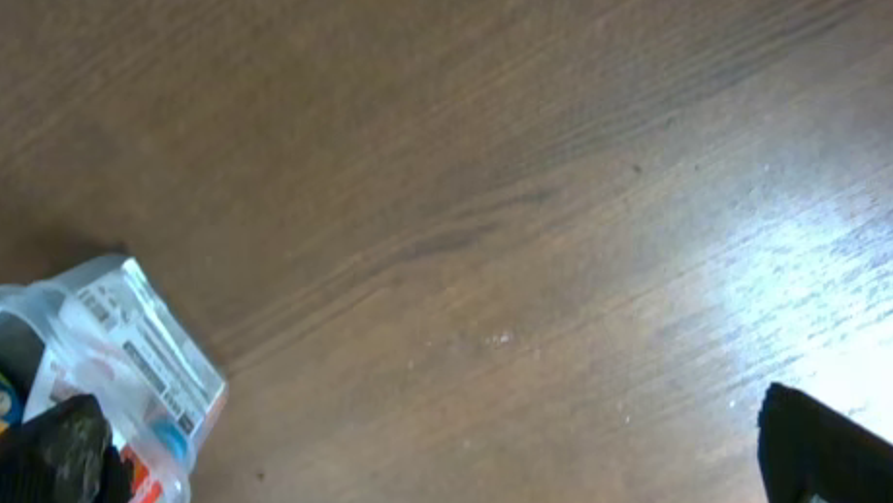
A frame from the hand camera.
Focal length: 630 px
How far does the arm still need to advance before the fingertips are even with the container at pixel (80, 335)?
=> roughly 156 mm
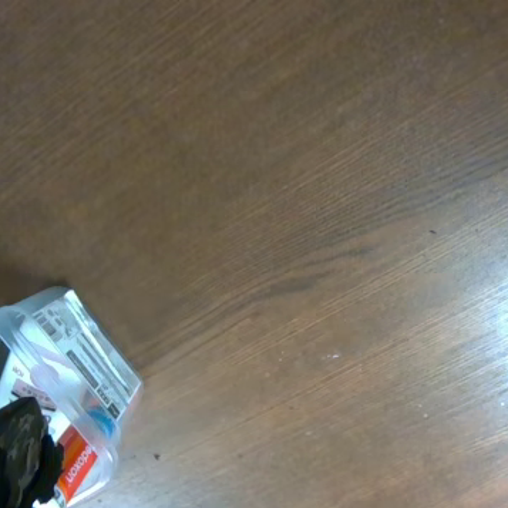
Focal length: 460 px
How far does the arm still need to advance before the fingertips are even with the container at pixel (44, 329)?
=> roughly 180 mm
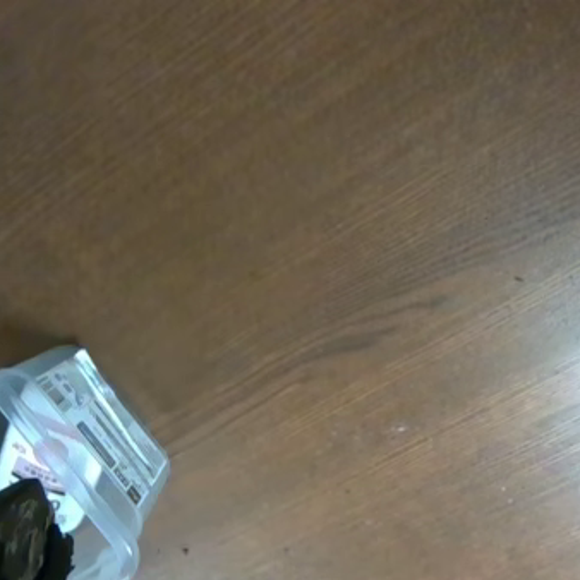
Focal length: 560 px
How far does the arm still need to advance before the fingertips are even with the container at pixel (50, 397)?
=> roughly 180 mm
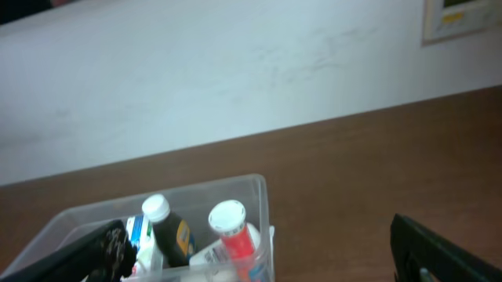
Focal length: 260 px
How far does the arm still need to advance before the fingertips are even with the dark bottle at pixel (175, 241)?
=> roughly 174 mm
